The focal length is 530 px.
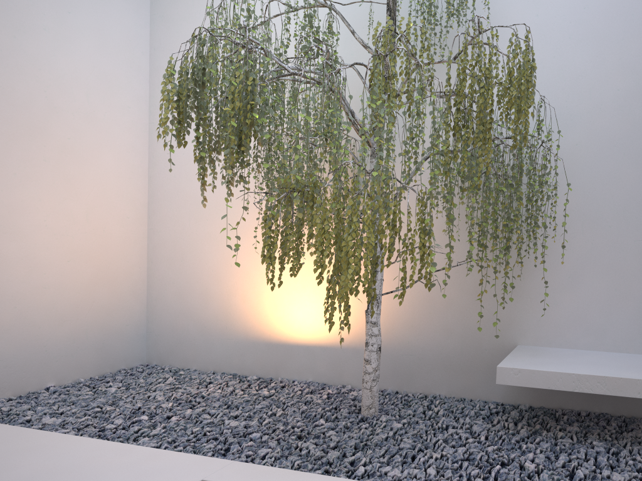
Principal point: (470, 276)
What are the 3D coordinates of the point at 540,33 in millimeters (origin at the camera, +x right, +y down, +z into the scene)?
(444, -1616, 3507)

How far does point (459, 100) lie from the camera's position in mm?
2554

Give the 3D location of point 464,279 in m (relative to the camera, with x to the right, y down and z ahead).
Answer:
(-0.04, 0.02, 3.72)

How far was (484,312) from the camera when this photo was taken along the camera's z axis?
12.1 feet

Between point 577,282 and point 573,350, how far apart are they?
451 millimetres

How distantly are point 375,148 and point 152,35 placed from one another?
2.65 m

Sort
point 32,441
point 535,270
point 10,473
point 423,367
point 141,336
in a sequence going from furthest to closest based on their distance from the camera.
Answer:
point 141,336 → point 423,367 → point 535,270 → point 32,441 → point 10,473

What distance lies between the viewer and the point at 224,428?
302 cm

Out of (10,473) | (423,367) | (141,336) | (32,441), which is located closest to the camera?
(10,473)

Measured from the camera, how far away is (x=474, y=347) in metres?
3.72

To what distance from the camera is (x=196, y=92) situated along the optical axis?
2.34m

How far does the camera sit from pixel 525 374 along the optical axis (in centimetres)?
294

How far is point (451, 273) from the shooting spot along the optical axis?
375 cm

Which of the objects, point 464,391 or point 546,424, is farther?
point 464,391

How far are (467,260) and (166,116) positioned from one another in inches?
78.9

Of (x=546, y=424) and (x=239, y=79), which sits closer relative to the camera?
(x=239, y=79)

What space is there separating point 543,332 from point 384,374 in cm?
123

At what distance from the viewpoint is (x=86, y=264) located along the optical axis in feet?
12.9

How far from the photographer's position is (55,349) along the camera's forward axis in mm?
3761

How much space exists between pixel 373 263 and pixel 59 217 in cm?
281

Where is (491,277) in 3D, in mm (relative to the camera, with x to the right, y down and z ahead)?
(152, 7, 3671)

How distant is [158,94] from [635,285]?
4.10 meters

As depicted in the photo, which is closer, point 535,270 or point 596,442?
point 596,442
